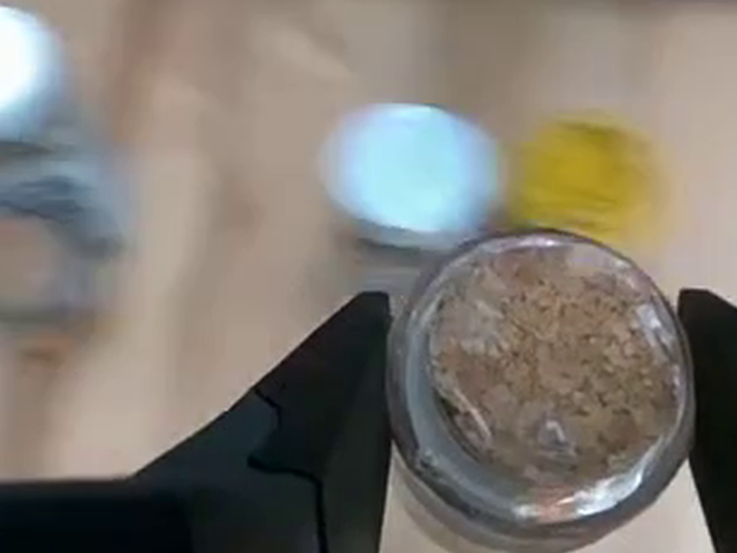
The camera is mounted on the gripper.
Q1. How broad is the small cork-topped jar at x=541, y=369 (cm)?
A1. 3.4 cm

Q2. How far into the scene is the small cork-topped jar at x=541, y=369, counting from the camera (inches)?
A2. 3.4 in

